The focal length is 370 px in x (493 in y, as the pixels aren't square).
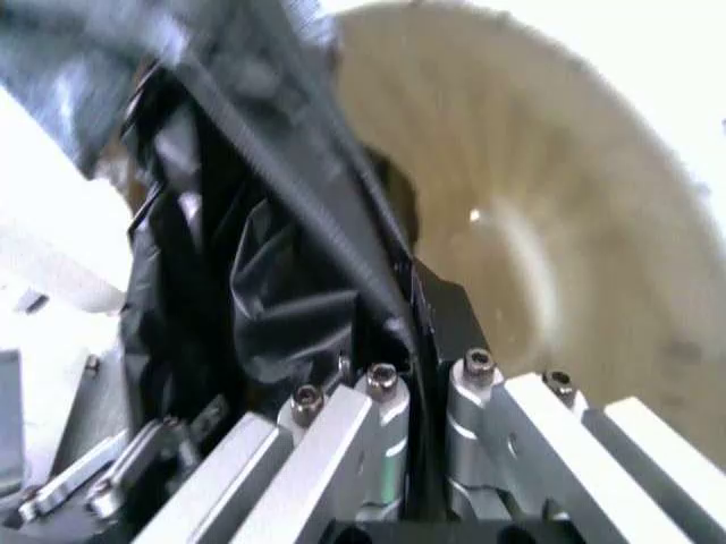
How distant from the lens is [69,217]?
0.55 metres

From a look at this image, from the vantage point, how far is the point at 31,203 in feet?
1.74

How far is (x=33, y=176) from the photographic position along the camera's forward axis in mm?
502

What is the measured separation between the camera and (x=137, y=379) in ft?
0.62

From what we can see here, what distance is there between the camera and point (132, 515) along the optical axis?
0.16 metres
